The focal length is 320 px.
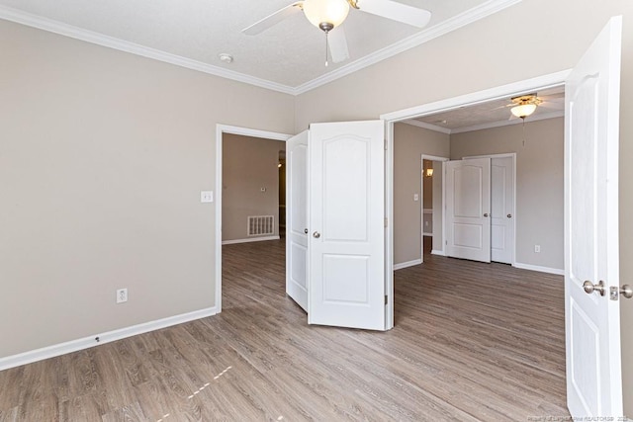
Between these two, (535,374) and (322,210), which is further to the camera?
(322,210)

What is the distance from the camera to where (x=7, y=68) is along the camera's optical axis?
2.44 meters

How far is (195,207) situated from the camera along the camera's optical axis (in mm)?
3428

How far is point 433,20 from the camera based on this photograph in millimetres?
2553

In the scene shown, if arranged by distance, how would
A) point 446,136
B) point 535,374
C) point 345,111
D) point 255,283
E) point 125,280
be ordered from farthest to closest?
point 446,136 → point 255,283 → point 345,111 → point 125,280 → point 535,374

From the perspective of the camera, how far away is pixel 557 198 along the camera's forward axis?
5266mm

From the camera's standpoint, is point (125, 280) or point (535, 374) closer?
point (535, 374)

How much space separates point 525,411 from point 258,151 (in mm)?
8250

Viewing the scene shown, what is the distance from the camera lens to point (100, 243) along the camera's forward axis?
9.38ft

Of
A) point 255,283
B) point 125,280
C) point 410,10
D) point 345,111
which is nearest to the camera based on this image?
point 410,10

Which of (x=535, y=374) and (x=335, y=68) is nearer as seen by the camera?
(x=535, y=374)

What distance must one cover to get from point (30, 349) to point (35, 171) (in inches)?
56.6

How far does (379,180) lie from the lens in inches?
119

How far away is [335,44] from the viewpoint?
2.01m

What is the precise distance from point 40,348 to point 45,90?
6.93ft

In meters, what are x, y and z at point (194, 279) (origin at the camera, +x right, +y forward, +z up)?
(-1.33, 3.46, -0.75)

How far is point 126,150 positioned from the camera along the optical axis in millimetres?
2977

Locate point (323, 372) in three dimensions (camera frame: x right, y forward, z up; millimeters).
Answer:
(56, 2406, -1226)

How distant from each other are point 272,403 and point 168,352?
1.20 metres

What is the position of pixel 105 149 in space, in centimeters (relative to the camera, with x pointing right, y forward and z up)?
(-191, 287, 56)

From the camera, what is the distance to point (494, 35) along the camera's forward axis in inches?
92.4

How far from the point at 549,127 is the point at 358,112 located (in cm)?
401

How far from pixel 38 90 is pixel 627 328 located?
4321 millimetres
